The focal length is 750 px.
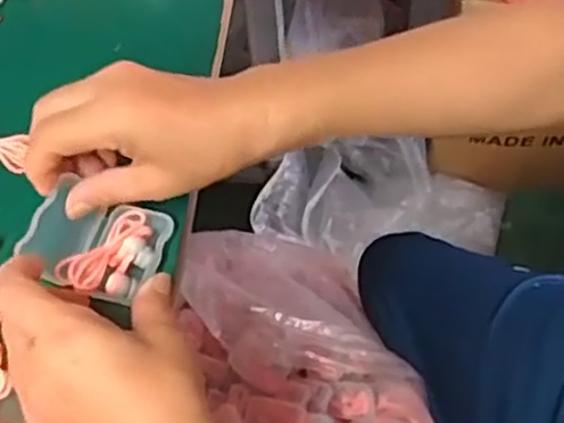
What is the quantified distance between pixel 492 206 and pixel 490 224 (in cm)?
3.0

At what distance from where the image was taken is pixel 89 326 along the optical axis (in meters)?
0.334

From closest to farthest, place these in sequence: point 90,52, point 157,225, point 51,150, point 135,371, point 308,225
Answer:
point 135,371
point 51,150
point 157,225
point 90,52
point 308,225

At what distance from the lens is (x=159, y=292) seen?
0.389 m

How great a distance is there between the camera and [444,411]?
0.603 metres

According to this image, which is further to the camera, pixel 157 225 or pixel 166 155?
pixel 157 225

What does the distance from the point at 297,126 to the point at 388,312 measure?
333mm

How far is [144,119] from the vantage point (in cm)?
36.5

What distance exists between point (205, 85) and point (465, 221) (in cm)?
84.8

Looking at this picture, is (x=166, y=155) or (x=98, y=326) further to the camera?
(x=166, y=155)

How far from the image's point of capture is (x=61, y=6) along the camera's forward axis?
0.530m

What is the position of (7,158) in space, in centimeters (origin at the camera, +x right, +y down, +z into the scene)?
(-16.2, -3.1, 44.9)

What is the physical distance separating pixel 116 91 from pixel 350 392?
1.476 feet

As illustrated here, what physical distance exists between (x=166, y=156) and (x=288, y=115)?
0.216ft

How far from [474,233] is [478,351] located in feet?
1.990

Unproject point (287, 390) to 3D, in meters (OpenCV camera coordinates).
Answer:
(0.005, 0.168, 0.703)

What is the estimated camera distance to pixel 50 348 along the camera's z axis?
32.7 cm

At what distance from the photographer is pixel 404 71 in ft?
1.293

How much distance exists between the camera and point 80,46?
541mm

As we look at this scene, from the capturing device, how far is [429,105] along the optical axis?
0.398 metres

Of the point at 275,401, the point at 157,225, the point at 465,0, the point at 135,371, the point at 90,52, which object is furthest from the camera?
the point at 465,0

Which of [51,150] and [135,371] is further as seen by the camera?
[51,150]

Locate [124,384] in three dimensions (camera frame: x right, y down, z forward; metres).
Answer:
(-0.067, 0.074, 0.321)
